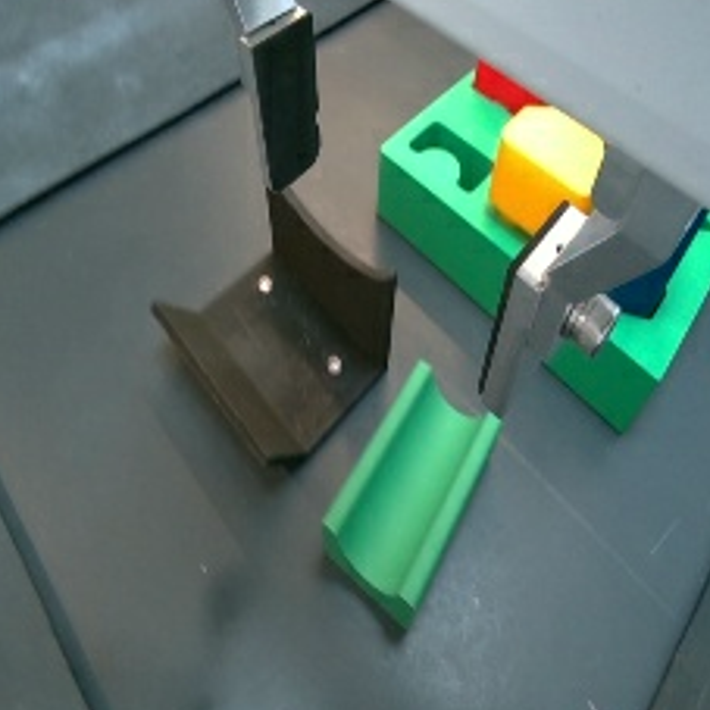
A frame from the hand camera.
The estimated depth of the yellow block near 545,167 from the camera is 29 cm.
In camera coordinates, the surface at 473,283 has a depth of 36 cm.
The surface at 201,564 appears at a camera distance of 28 cm.
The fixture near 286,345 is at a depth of 34 cm.
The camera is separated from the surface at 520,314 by 11 cm.
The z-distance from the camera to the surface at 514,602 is 28 cm.
